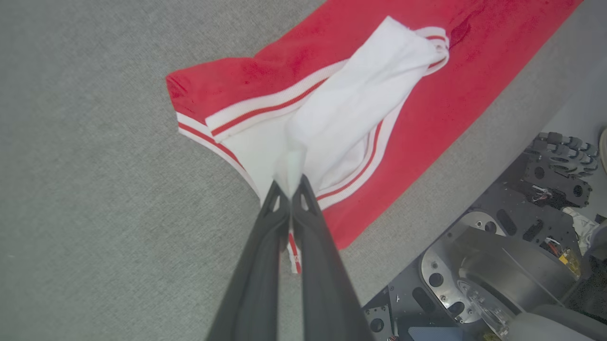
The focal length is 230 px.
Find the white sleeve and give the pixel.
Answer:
(351, 103)

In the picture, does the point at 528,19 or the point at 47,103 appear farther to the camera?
the point at 528,19

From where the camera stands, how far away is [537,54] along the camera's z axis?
22.5 centimetres

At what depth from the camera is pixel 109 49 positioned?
0.182 meters

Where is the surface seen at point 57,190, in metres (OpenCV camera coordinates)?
(-0.198, 0.022, 0.176)

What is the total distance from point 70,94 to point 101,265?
0.141 metres

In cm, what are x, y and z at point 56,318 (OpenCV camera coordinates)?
(-20.5, 12.9, 17.6)

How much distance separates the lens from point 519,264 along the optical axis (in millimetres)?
295

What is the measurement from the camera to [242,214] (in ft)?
0.617

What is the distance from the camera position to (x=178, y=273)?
0.600 feet

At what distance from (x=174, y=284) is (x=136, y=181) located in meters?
0.089

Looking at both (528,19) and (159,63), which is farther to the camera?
(528,19)

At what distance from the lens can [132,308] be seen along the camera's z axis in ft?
0.590

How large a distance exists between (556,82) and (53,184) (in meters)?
0.490

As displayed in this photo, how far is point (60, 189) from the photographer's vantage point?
0.176m

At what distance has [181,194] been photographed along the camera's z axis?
0.599ft

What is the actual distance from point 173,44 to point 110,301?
21.6cm
